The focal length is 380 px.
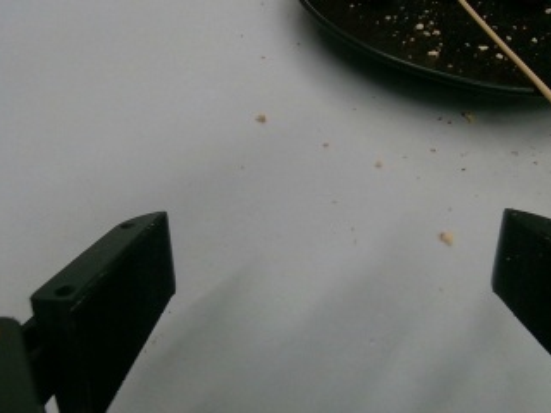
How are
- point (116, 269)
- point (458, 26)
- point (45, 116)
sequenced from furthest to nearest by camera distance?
point (458, 26) > point (45, 116) > point (116, 269)

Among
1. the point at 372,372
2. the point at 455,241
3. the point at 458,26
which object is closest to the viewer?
the point at 372,372

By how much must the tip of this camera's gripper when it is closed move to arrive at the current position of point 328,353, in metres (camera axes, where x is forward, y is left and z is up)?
(-0.001, 0.000, -0.037)

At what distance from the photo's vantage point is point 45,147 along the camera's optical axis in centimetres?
16.1

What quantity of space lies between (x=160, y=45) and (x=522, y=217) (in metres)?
0.190

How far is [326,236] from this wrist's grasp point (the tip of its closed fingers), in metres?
0.023

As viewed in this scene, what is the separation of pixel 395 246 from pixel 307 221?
0.033 metres

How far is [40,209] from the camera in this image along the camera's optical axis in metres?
0.143

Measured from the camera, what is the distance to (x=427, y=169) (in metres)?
0.153

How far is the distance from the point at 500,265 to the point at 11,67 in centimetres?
23.0

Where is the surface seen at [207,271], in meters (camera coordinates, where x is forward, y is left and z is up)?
(0.128, 0.023, -0.022)

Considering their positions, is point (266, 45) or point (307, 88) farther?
point (266, 45)

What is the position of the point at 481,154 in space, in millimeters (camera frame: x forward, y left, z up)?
(158, -90, 23)

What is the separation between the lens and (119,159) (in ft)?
0.514

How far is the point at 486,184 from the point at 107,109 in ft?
0.553

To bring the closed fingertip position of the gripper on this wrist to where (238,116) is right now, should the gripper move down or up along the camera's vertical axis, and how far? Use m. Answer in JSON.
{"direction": "up", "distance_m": 0.049}

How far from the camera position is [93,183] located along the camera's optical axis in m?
0.150

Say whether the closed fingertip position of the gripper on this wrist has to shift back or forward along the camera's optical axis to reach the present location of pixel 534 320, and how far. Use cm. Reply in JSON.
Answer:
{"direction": "back", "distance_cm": 3.5}

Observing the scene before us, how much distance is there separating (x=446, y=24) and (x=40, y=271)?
0.225 meters

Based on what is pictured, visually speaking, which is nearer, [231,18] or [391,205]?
[391,205]

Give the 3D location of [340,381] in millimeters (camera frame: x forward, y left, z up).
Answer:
(107, -19, -51)

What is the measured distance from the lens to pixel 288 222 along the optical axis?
138 mm

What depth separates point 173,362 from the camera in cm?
11.1

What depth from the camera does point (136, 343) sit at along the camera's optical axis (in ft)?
0.259

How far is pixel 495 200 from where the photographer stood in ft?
0.472
